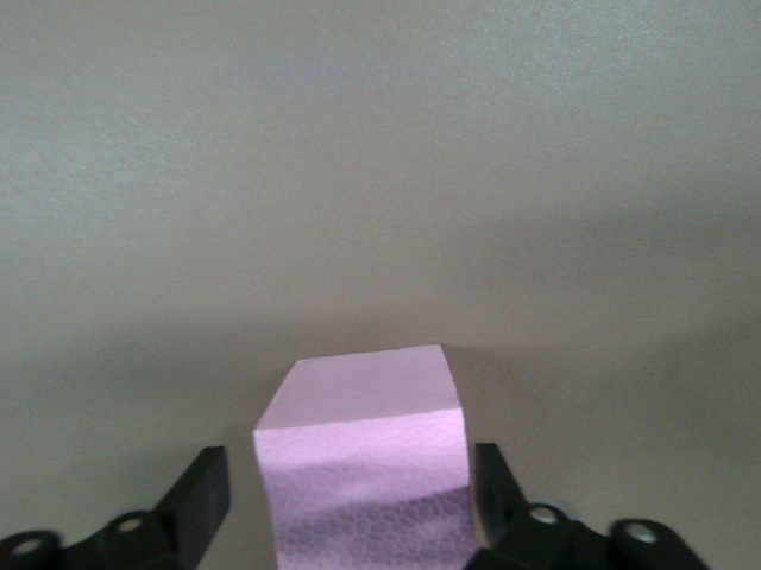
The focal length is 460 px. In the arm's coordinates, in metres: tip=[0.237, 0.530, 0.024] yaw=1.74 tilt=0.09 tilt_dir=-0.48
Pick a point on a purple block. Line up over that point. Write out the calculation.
Purple block: at (360, 444)
Where the gripper would land: (353, 454)
Offset right in the image ≈ 0.006 m
Offset up in the image ≈ 0.025 m
Image right, in the arm's axes = (cos(yaw), sin(yaw)) = (cos(1.74), sin(1.74)) = (-0.168, 0.986)
Image up, in the arm's axes = (-sin(yaw), cos(yaw)) = (-0.986, -0.168)
Move = offset right × image right + offset up × image up = 0.006 × (-0.168, 0.986) + 0.025 × (-0.986, -0.168) = (-0.026, 0.002) m
New position = tip + move = (0.237, 0.530) + (-0.026, 0.002) = (0.211, 0.532) m
Length of the move = √((-0.026)² + 0.002²) = 0.026 m
Lined up before the move (within 0.02 m)? 0.026 ≥ 0.02, so no
